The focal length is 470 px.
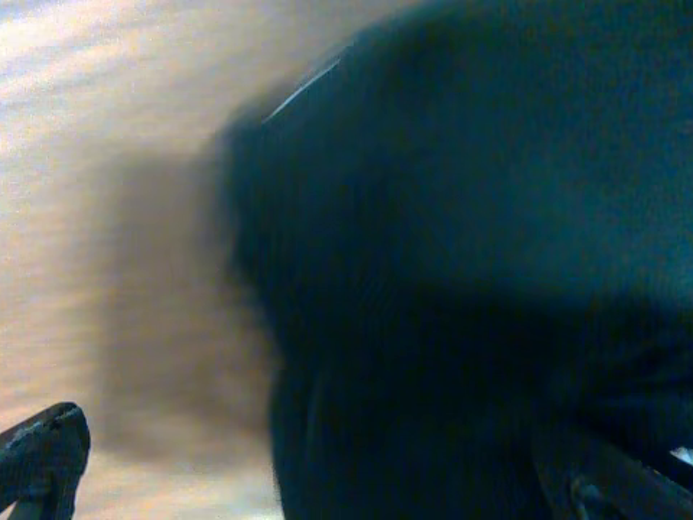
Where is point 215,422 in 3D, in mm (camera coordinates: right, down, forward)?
(-34, 42, 119)

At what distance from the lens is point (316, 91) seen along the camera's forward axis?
12.5 cm

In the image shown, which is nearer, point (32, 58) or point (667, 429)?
point (667, 429)

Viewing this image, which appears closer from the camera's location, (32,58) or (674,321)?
(674,321)

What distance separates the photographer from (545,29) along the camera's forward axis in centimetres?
12.2

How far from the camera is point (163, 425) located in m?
0.120

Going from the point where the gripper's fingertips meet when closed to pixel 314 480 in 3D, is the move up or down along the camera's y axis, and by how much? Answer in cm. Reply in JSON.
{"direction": "down", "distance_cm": 2.0}

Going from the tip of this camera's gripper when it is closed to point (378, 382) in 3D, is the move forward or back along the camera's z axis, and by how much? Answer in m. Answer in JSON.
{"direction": "forward", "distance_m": 0.020}

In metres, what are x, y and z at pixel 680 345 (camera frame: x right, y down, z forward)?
(0.074, 0.019, 0.109)

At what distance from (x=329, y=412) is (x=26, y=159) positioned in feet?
0.367

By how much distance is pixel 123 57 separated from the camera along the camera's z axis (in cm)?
12.9

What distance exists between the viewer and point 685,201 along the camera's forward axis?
0.373 feet

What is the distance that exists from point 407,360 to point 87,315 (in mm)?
87

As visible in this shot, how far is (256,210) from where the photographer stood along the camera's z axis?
12.3cm

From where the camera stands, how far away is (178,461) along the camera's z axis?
0.390 feet

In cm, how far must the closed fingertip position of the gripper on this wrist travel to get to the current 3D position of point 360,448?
2.5

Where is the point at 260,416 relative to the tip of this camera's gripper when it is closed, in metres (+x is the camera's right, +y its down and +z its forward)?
(-0.014, 0.006, 0.023)

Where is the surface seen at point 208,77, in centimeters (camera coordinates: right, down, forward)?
(-3.8, -5.1, 12.7)

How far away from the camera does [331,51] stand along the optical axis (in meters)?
0.125

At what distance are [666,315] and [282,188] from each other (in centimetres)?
9.5

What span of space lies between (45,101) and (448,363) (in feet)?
0.438

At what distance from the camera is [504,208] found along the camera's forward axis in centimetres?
11.7

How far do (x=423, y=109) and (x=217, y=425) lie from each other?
0.320 ft

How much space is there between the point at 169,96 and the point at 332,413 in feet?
0.316
